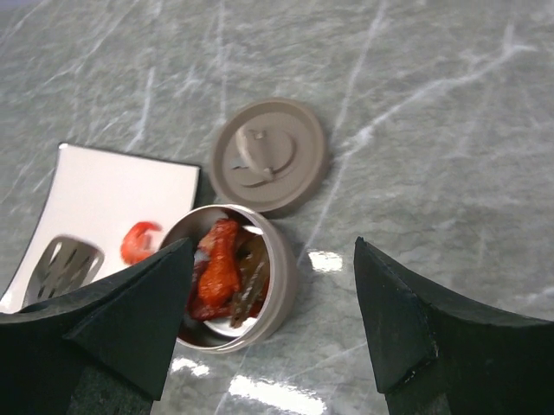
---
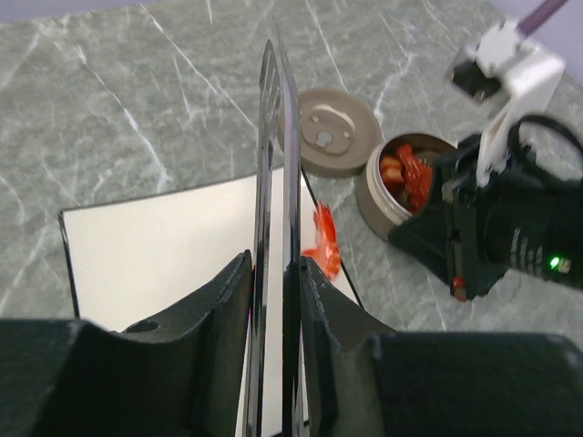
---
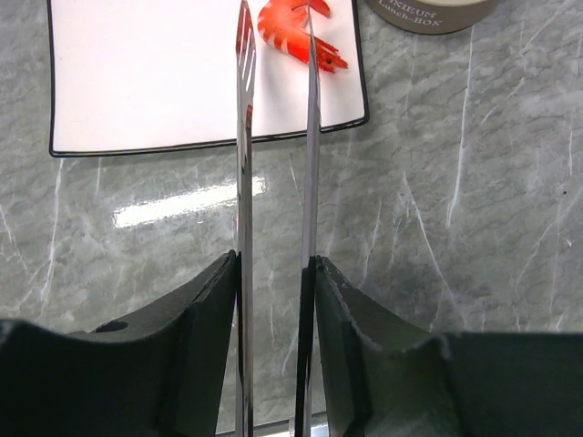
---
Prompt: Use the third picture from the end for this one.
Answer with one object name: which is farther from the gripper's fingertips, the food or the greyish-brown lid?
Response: food

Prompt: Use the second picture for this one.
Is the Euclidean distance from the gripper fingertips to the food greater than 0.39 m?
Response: no

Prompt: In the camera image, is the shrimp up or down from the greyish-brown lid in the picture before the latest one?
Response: down

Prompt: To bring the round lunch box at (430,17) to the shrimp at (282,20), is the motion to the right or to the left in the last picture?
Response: left

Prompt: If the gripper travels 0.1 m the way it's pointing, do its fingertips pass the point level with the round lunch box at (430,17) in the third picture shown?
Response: no

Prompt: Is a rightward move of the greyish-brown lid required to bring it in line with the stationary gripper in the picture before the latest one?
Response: no

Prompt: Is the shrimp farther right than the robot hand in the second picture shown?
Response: yes

